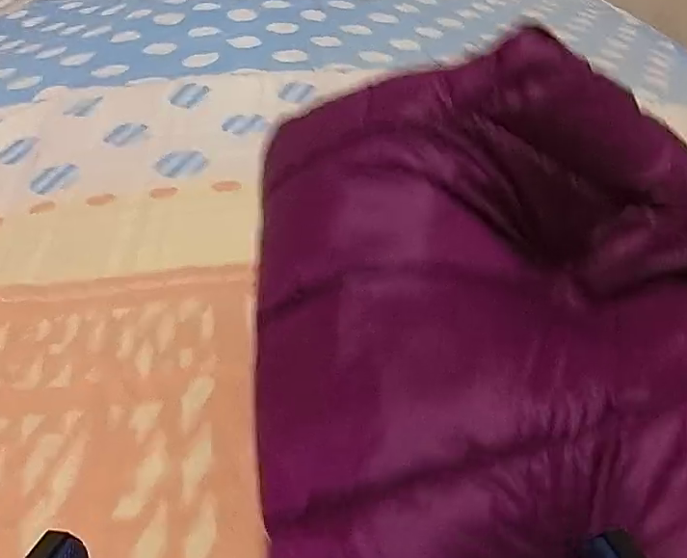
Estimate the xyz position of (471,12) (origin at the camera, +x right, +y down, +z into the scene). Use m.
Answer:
(0.150, -0.318, 0.643)

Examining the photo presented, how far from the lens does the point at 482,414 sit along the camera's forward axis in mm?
117

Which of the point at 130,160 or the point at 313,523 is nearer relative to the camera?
the point at 313,523

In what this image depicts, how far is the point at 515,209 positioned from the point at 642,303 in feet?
0.152

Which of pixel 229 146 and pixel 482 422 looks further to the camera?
pixel 229 146

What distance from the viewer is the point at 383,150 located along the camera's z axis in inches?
6.70

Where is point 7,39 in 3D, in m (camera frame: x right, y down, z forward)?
(-0.343, -0.263, 0.515)

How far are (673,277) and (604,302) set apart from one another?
1.12 inches

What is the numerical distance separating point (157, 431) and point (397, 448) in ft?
0.341

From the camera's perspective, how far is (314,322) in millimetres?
141

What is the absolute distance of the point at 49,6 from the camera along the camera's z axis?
24.12 inches

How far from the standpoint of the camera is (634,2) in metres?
1.649

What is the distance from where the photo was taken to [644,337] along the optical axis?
0.146 meters

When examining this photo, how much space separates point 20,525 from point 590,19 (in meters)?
0.839

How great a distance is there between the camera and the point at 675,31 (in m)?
1.590

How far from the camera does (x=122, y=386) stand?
200mm

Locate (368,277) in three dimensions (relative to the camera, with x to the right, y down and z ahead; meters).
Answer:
(0.006, 0.000, 0.145)

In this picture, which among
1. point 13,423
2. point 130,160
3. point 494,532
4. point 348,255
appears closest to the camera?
point 494,532

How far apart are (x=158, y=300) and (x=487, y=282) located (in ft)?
0.467

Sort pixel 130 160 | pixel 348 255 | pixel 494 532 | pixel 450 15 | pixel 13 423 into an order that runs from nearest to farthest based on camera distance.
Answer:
pixel 494 532 → pixel 348 255 → pixel 13 423 → pixel 130 160 → pixel 450 15

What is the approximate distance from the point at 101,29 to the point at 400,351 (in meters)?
0.538

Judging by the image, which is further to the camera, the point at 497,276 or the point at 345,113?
the point at 345,113

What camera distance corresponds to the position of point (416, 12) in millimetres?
615
